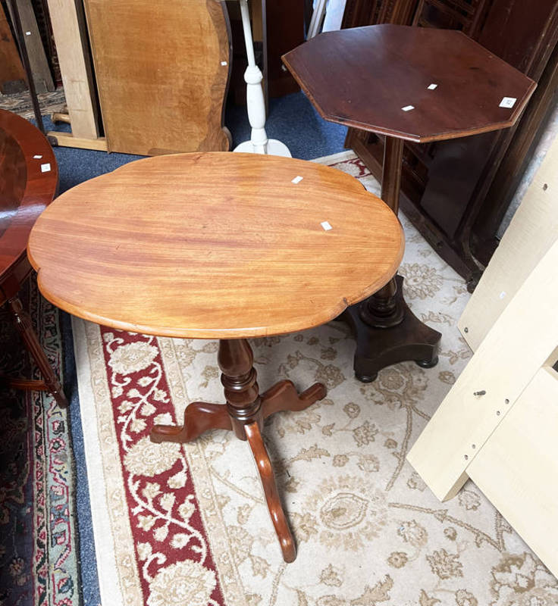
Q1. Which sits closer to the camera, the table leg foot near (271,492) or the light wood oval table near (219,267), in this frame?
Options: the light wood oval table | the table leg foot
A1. the light wood oval table

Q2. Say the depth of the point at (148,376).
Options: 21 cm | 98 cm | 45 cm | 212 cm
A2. 212 cm

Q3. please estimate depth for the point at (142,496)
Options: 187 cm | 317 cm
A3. 187 cm

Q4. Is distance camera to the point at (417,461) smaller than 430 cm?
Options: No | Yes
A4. Yes

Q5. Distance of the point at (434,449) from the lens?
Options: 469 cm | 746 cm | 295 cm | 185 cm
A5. 185 cm

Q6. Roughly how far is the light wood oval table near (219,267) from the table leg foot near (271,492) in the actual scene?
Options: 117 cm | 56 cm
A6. 56 cm

